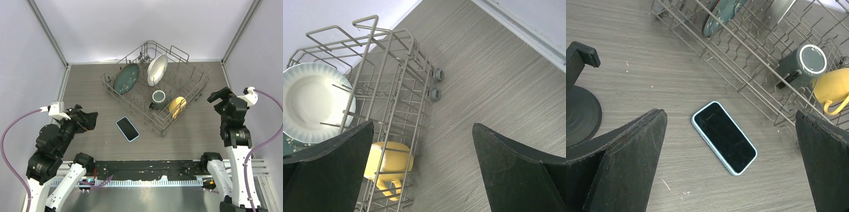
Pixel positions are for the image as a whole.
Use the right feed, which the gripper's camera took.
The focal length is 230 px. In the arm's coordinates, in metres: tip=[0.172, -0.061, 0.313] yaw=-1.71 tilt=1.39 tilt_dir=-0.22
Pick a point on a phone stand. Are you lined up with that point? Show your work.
Phone stand: at (570, 102)
Going straight down, the gripper lands at: (656, 173)
Error right in the picture ~ -0.153 m
Error up in the picture ~ 0.095 m
Picture right, in the arm's axes = (cos(yaw), sin(yaw)) = (cos(-1.71), sin(-1.71)) = (-0.139, -0.990)
Picture up, in the arm's axes = (-sin(yaw), cos(yaw)) = (0.990, -0.139)
Move = error right * picture right + error up * picture up = -0.153 * (-0.139, -0.990) + 0.095 * (0.990, -0.139) = (0.115, 0.138) m
Target = tip + move = (0.172, -0.061) + (0.115, 0.138) = (0.287, 0.077) m
Length of the move = sqrt(0.115**2 + 0.138**2) = 0.180 m
Lined up (within 0.02 m)? 0.180 >= 0.02, so no
